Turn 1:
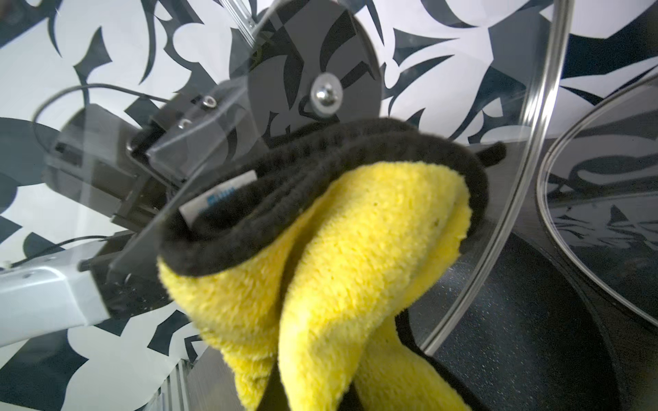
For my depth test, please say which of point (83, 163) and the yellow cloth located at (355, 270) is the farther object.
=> point (83, 163)
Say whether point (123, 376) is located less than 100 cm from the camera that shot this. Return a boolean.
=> true
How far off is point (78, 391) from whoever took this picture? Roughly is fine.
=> ~48 cm
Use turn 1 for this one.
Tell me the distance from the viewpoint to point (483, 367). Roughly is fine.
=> ~23 cm
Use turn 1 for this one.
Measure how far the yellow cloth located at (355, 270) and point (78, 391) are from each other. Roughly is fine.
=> ~75 cm
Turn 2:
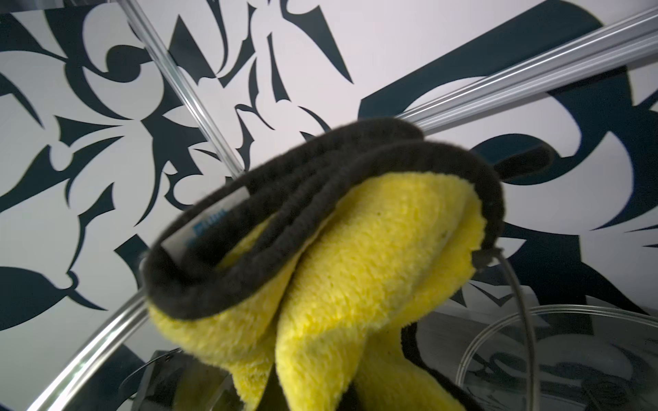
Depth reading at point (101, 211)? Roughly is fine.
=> ~53 cm
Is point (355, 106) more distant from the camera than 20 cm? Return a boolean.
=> true
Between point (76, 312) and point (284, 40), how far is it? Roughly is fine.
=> ~67 cm
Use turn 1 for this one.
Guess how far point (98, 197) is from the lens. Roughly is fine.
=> ~17 cm
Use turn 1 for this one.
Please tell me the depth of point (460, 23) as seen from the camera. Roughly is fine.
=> ~36 cm
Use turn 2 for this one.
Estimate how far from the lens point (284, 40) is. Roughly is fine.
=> ~41 cm
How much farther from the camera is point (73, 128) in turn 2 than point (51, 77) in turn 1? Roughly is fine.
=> 7 cm
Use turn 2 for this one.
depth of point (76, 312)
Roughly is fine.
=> ~49 cm
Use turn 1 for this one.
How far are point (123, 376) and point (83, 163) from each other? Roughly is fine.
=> ~60 cm
